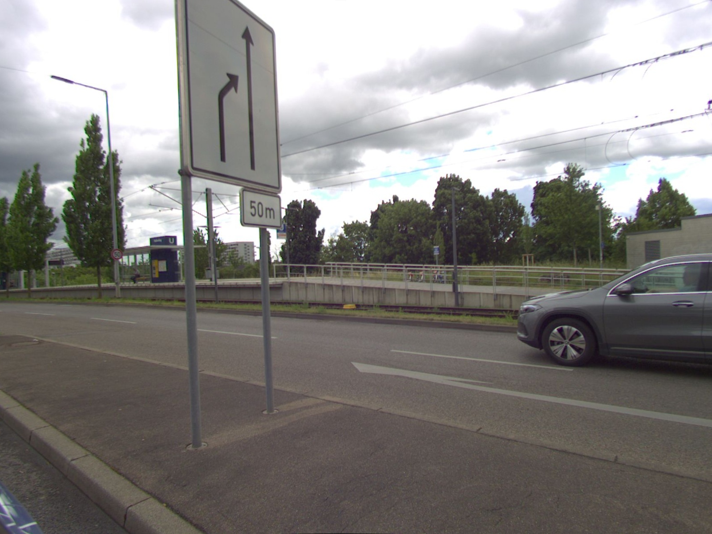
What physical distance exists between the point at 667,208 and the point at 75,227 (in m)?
46.5

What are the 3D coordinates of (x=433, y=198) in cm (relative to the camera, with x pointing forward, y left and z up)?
(4769, -831, 713)

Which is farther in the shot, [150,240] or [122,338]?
[150,240]

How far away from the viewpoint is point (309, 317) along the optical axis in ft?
45.1

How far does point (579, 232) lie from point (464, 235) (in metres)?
13.4

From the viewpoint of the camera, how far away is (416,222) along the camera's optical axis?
144ft

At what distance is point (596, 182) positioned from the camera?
29.7m

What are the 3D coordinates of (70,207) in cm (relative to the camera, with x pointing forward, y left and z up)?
(2522, 1655, 333)

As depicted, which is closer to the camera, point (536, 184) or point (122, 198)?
point (122, 198)

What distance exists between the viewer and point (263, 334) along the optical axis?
419 inches

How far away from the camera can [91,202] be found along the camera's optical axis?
24685 millimetres

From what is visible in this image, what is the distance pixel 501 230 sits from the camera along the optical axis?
4655 cm

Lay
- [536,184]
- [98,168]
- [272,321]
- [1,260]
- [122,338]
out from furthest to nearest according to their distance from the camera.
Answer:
1. [536,184]
2. [1,260]
3. [98,168]
4. [272,321]
5. [122,338]

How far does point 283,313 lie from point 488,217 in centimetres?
3434

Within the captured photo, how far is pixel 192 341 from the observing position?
9743 mm

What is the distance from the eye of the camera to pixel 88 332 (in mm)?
11715

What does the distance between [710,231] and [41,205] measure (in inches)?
1712

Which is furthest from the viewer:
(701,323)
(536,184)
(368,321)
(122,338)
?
(536,184)

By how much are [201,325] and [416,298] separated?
31.6 ft

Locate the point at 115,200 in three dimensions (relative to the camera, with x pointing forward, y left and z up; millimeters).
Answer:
(25834, 14187, 3794)

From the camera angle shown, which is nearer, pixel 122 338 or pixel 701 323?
pixel 701 323

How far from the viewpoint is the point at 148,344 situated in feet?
31.4

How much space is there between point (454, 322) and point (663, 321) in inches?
206
